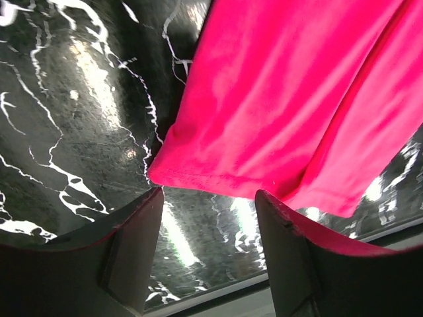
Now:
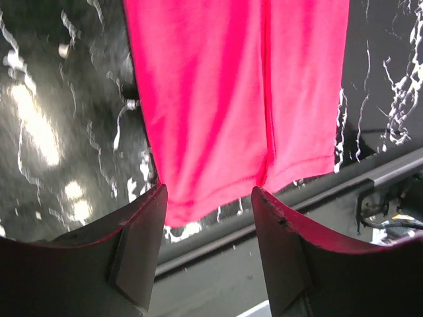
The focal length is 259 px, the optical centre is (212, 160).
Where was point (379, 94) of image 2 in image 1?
out of view
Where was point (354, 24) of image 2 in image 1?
out of view
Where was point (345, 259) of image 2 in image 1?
on the gripper
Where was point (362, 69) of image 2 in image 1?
out of view
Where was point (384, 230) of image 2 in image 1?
out of view
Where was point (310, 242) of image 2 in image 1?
on the gripper
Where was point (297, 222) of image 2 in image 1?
on the gripper
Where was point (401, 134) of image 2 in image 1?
out of view
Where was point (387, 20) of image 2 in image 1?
out of view
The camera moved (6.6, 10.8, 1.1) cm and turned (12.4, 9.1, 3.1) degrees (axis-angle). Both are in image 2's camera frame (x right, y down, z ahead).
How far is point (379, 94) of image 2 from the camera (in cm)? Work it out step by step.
Match in image 1: out of view, so can't triangulate
Estimated depth ≈ 31.1 cm
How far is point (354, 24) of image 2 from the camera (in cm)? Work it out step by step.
Match in image 1: out of view, so can't triangulate
Estimated depth ≈ 26.3 cm
